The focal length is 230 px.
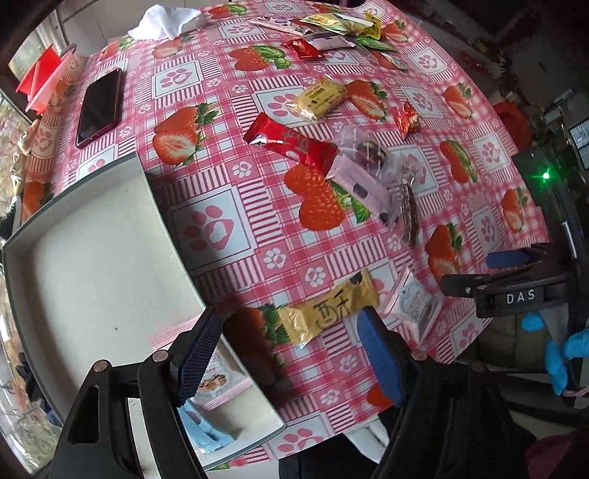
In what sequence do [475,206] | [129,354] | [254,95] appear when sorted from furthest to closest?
[475,206]
[254,95]
[129,354]

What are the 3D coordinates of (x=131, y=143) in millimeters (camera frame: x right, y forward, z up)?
(-183, 193, 124)

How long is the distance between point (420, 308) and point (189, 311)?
22.1 cm

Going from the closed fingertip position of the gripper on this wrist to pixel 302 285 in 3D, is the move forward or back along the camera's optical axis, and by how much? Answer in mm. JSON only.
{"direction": "forward", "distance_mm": 69}

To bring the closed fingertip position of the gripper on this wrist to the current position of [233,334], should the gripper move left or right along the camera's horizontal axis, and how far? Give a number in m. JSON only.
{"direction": "left", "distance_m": 0.048}

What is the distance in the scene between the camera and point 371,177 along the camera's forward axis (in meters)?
0.219

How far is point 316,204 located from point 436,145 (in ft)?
0.745

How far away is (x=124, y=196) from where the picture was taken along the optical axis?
0.596 feet

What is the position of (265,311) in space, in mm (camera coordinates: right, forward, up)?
(-20, 191, -53)

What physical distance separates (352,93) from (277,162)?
0.537 ft

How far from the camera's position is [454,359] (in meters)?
0.212

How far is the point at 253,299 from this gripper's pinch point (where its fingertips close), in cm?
6.9

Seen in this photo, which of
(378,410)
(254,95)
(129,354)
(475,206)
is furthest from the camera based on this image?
(475,206)

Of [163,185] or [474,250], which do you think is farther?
[474,250]

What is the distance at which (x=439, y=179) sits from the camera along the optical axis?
247mm

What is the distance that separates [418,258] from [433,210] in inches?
2.70

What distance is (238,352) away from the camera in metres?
0.182

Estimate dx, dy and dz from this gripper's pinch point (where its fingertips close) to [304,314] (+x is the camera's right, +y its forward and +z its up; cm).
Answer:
(1.2, 5.0, -1.7)

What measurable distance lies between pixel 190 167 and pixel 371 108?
24.0 cm

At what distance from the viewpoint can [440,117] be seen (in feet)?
0.898

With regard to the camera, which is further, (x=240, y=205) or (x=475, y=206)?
(x=475, y=206)

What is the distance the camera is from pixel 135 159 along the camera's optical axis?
0.183 meters

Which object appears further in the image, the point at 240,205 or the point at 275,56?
the point at 275,56

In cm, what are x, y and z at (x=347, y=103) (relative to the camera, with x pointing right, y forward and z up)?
(7.5, 24.2, 19.0)

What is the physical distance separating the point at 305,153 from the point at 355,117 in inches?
4.27

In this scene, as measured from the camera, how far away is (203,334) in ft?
0.287

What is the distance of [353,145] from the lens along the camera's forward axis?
21.3 centimetres
